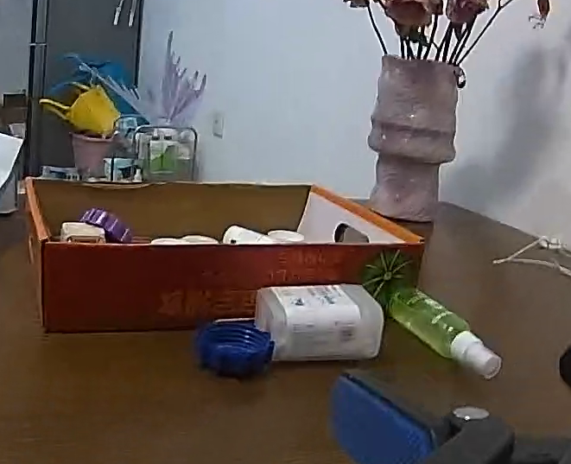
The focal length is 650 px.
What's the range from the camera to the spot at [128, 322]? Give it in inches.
18.3 in
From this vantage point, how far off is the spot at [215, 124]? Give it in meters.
2.281 m
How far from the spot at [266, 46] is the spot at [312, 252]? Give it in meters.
1.507 m
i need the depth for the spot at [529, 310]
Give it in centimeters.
63.8 cm
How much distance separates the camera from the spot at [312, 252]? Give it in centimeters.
51.0 cm
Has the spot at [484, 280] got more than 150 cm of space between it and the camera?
no
